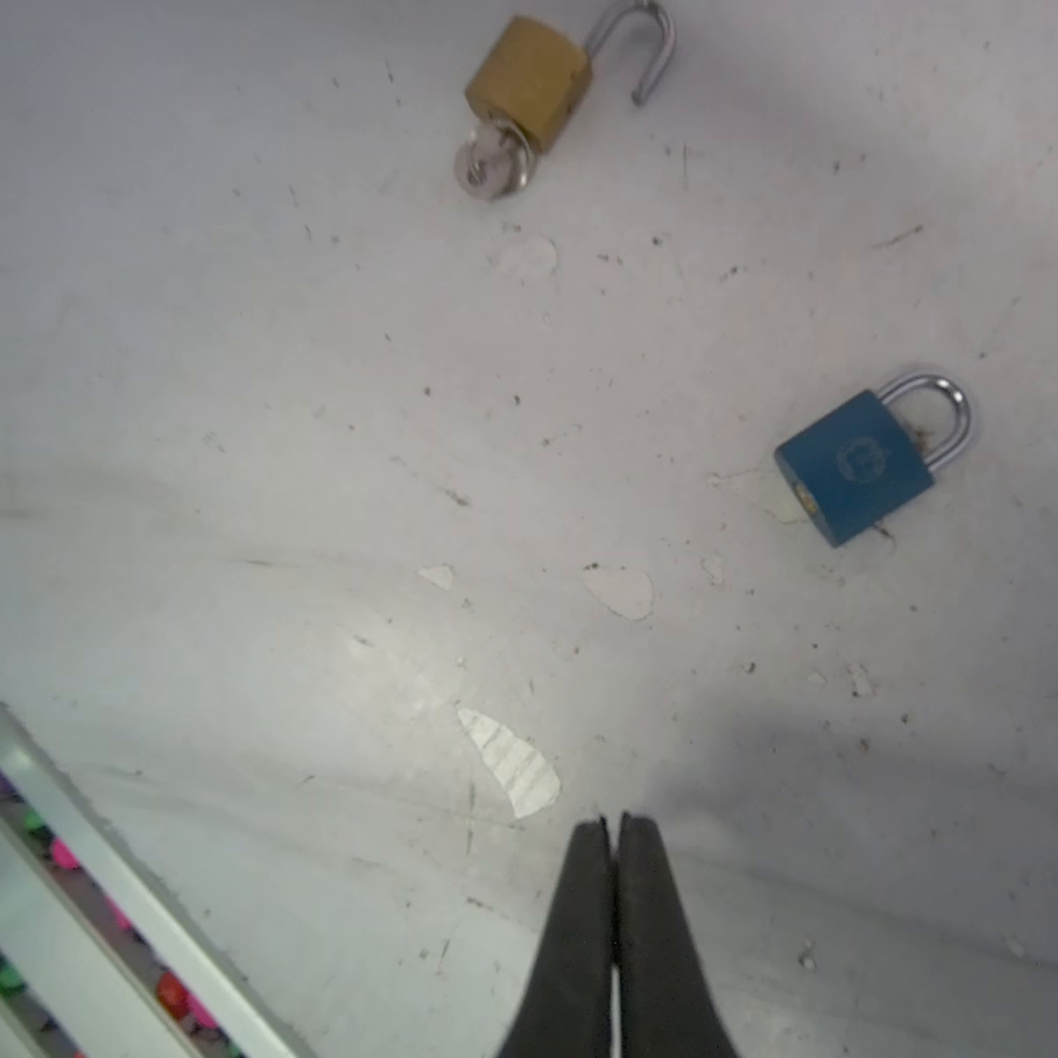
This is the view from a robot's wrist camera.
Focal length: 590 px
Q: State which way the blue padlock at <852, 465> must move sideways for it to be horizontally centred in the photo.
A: left
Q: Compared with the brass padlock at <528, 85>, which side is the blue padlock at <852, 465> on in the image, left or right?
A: right
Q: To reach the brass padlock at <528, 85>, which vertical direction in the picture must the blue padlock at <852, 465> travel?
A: up
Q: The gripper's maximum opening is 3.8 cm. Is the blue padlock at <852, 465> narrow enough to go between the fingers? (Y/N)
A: Y
